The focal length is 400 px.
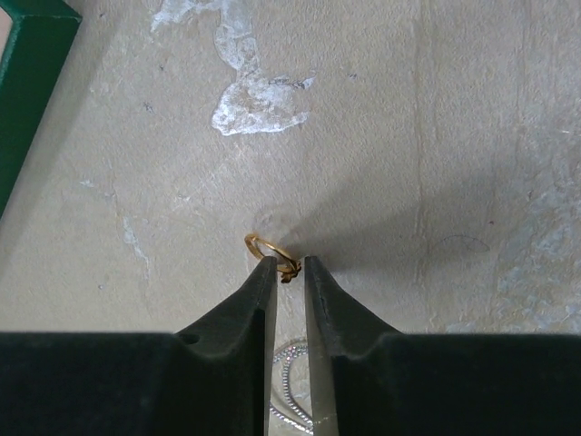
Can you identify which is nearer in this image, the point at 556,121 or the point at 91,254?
the point at 556,121

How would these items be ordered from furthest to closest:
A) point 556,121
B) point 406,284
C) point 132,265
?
point 132,265 > point 406,284 > point 556,121

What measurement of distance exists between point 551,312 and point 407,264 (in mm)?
53

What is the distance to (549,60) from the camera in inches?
4.20

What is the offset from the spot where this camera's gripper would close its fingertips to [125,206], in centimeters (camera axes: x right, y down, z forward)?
(-6.7, -2.2, 1.2)

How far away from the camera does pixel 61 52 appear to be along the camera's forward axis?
0.136m

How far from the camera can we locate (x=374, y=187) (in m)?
0.133

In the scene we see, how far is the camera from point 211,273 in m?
0.166

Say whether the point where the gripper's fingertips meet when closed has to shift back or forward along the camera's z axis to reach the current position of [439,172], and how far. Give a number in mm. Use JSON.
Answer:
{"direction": "back", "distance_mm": 23}

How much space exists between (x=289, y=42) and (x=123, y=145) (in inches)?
2.93

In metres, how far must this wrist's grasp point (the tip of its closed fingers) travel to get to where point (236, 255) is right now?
0.023

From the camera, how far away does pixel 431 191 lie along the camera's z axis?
12.9 cm

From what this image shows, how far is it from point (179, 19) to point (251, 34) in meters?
0.024

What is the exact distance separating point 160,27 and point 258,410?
117 mm

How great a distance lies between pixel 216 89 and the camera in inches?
5.22

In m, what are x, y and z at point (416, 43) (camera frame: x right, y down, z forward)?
(0.036, -0.050, 0.113)

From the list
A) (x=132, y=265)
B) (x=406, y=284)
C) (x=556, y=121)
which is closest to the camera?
(x=556, y=121)

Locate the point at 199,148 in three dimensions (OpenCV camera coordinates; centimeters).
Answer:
(-3.3, -2.5, 14.3)

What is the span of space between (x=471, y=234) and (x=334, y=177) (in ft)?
0.165

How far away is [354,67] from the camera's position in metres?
0.119

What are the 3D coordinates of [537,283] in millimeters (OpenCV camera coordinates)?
(85, 23, 134)

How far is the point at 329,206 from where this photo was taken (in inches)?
5.52

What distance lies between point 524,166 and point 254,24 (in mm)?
93

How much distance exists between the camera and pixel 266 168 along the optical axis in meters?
0.140

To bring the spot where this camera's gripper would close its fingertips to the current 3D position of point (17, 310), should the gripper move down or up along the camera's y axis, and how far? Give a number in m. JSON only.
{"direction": "down", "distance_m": 0.031}

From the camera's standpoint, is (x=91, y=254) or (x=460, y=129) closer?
(x=460, y=129)

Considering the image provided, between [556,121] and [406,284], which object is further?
[406,284]
